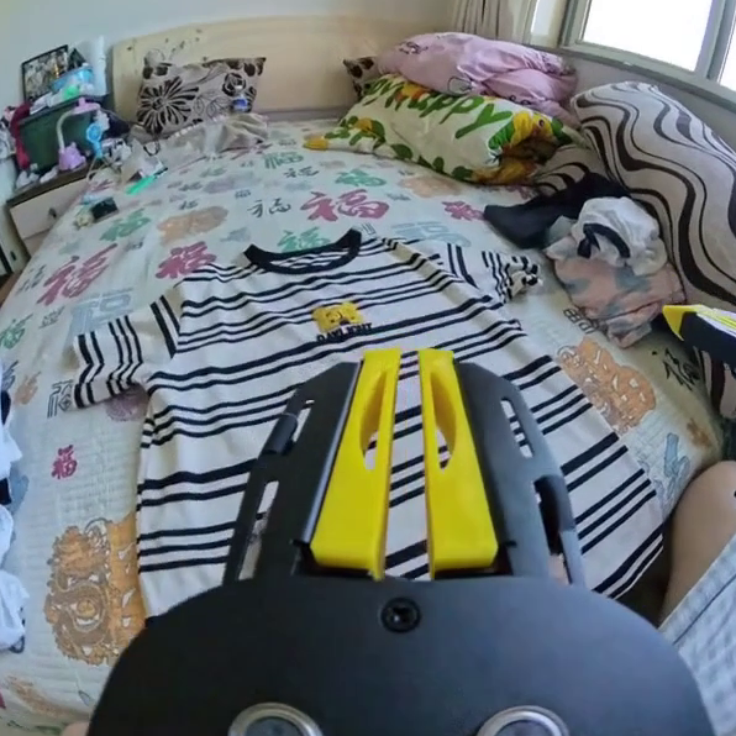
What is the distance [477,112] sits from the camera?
2.901 ft

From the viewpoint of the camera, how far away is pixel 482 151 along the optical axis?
866mm

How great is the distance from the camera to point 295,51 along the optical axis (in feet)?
4.365

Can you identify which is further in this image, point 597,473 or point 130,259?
point 130,259

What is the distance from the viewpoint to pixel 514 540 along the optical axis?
6.1 centimetres

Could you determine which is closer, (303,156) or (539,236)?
(539,236)

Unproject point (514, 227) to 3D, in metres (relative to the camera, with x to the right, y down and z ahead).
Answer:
(0.328, -0.318, 0.695)

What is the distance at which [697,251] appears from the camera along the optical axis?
15.58 inches

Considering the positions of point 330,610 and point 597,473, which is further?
point 597,473

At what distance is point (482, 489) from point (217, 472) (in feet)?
1.164

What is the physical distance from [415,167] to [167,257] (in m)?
0.842

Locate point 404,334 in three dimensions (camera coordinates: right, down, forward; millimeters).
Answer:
(52, -49, 492)

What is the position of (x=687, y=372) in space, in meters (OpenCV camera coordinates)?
(0.574, 0.020, 0.455)

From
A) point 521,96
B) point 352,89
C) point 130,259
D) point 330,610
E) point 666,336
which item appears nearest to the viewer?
point 330,610

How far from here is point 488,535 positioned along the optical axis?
2.49 inches

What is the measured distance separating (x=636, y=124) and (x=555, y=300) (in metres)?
0.539

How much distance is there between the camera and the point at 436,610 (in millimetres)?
48

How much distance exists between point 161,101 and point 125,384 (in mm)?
1561

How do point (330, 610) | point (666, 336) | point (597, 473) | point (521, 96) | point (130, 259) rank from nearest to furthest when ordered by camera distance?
point (330, 610) → point (597, 473) → point (666, 336) → point (130, 259) → point (521, 96)

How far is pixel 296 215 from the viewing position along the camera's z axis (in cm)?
75.3

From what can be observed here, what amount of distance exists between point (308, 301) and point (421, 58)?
1.248m

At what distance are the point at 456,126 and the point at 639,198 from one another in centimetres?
64.9

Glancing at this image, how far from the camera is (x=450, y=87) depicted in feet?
3.081
